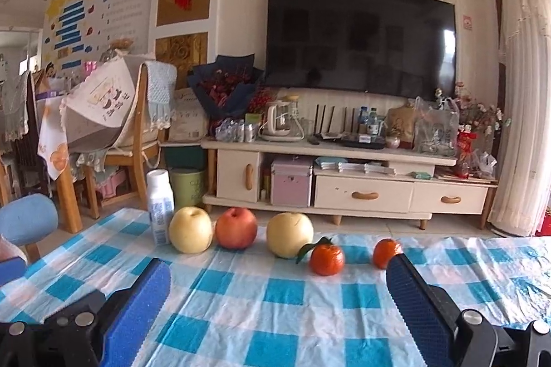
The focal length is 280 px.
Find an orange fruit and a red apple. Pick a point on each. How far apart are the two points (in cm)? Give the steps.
Orange fruit: at (386, 249), depth ≈ 43.0 cm
Red apple: at (235, 231), depth ≈ 47.4 cm
Offset in the image plane ≈ 25.6 cm
Depth offset = 47.4 − 43.0 = 4.4 cm
Distance = √(offset in the image plane² + depth offset²) = √(25.6² + 4.4²) = 26.0 cm
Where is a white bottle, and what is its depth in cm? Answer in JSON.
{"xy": [157, 179], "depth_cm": 45.8}
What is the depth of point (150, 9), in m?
1.61
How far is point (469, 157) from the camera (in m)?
1.35
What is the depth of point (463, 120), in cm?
146.0
